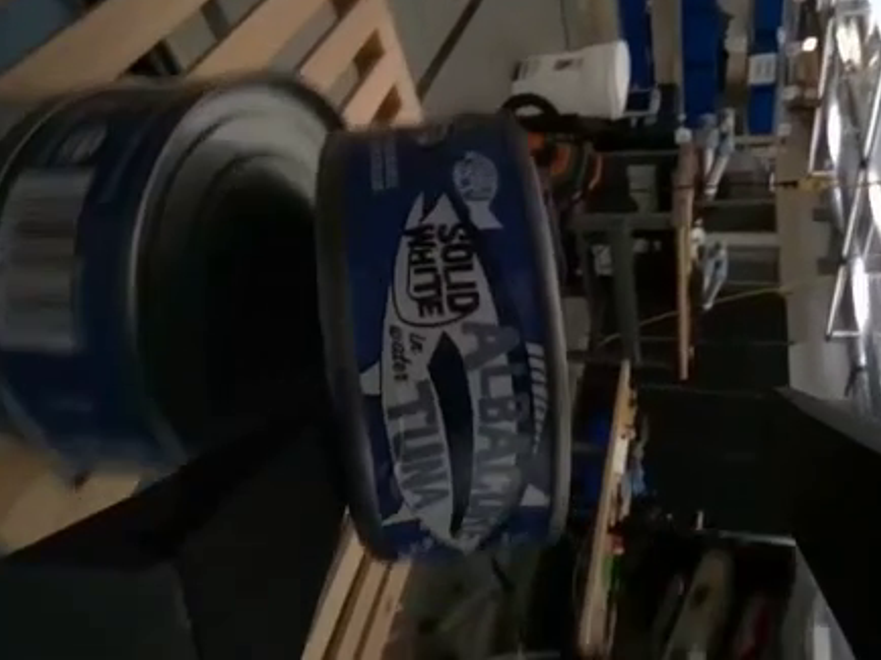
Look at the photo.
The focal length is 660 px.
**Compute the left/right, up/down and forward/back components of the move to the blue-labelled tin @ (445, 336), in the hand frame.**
I'd say 18 mm to the left, 19 mm up and 10 mm back.

